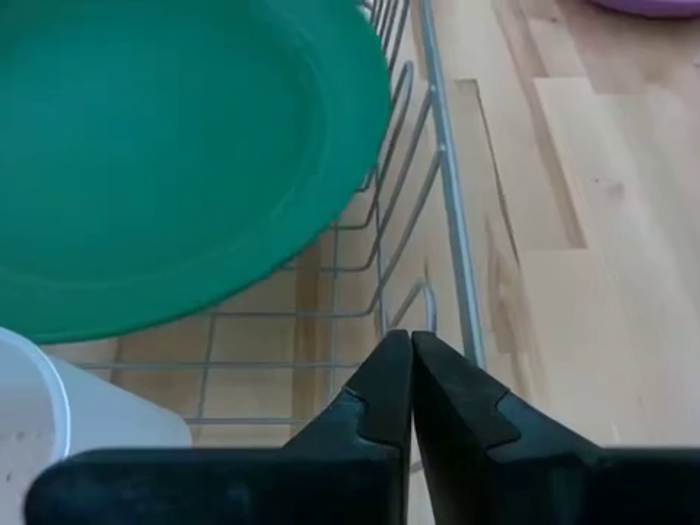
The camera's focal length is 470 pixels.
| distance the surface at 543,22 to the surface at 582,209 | 0.195 m |
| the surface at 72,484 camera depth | 0.035 m |
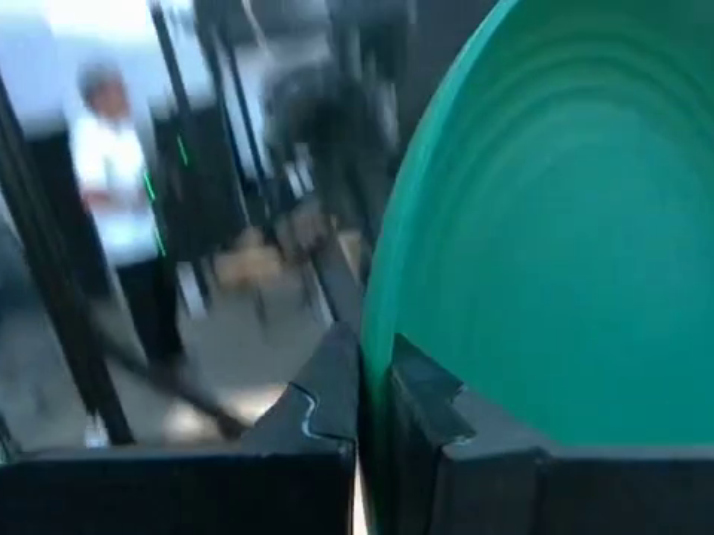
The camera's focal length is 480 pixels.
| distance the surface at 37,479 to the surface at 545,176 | 0.140 m |
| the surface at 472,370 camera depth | 0.134 m |
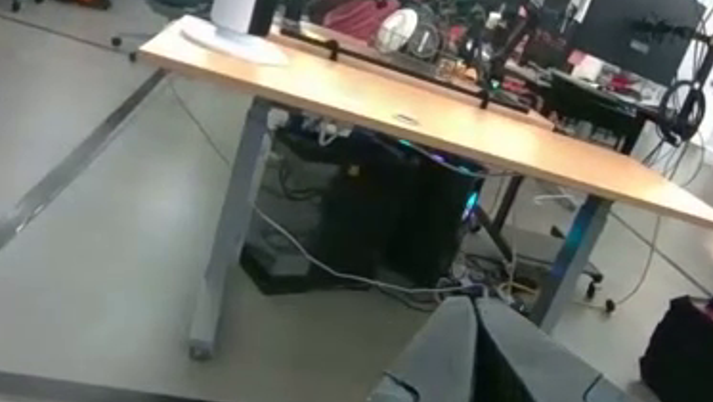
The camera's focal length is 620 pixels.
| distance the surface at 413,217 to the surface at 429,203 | 0.084 m |
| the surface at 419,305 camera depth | 2.413 m |
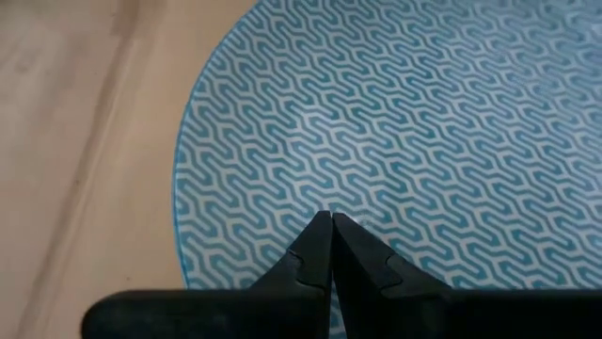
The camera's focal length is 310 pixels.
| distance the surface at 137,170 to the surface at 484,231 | 0.125 m |
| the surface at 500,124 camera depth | 0.119 m |
